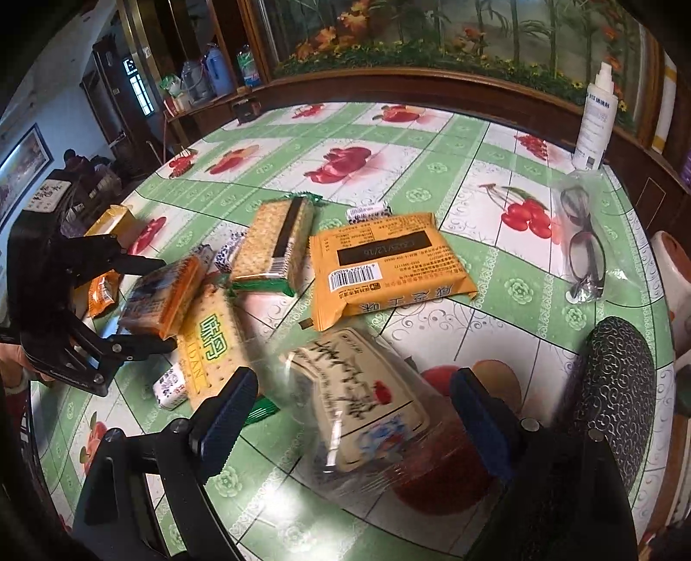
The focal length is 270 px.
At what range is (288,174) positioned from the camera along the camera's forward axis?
0.920 feet

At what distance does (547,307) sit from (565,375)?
49 millimetres

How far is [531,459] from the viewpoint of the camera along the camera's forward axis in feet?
0.166

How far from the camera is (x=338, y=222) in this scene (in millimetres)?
215

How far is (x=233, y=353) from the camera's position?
0.452 ft

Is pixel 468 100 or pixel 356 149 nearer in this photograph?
pixel 356 149

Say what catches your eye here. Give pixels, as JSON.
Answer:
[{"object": "clear bagged snack", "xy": [367, 410]}]

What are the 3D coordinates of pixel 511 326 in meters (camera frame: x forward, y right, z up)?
(0.143, 0.098, -0.018)

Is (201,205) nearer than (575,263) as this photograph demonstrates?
No

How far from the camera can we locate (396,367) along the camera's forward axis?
11.4cm

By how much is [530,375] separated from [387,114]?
414mm

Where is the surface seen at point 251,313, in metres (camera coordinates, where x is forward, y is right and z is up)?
(0.176, -0.070, -0.011)

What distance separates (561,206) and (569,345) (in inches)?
6.09

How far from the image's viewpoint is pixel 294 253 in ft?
0.593

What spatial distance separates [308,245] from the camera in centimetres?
20.3

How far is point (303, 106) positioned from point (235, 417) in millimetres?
588

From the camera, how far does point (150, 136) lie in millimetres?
2329

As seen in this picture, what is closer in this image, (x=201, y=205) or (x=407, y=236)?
(x=407, y=236)
